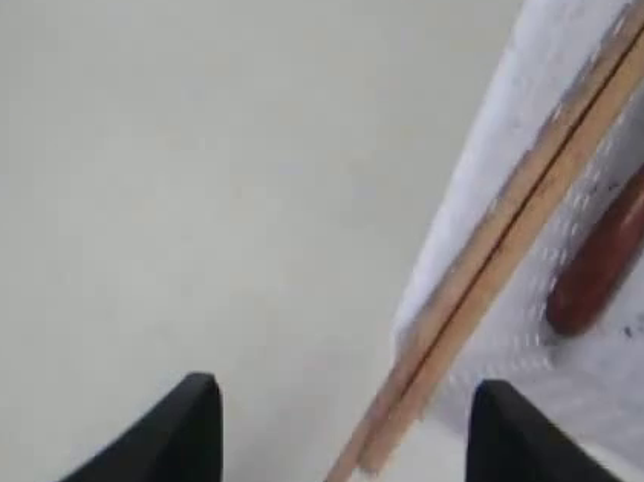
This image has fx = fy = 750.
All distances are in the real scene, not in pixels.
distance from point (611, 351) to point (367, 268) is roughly 4 in
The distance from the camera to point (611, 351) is 10 in.
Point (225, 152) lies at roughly 14 in from the camera.
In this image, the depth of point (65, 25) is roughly 17 in.
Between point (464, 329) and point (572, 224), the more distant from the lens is point (572, 224).
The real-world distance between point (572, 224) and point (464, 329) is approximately 3 in.
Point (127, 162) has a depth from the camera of 15 in.
